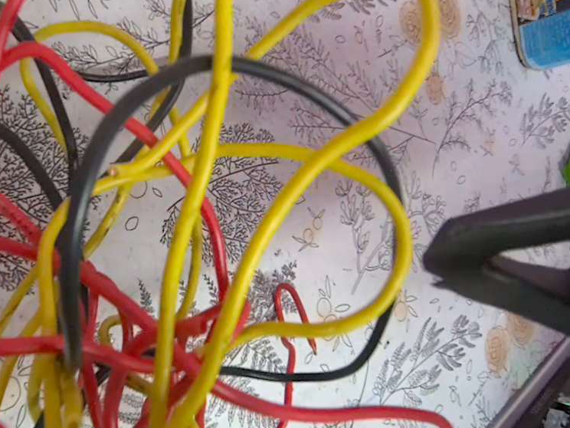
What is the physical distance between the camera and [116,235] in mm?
184

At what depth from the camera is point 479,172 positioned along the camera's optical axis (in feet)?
1.239

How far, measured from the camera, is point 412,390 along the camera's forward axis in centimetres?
30.8

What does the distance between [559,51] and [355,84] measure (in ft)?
0.676

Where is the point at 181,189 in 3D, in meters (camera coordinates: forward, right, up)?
(0.206, -0.044, 0.009)

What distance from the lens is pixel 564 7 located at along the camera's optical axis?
0.407 metres

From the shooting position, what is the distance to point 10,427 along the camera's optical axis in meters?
0.154

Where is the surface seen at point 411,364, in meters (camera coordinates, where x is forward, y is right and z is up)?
(0.308, 0.064, -0.077)

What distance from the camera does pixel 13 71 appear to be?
159 mm

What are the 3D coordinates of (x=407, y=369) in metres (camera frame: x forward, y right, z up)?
(0.305, 0.061, -0.078)

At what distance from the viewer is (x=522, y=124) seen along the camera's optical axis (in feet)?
1.409

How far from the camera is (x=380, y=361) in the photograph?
289 mm

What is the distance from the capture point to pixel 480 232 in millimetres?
129

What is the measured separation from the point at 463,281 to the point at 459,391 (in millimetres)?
222
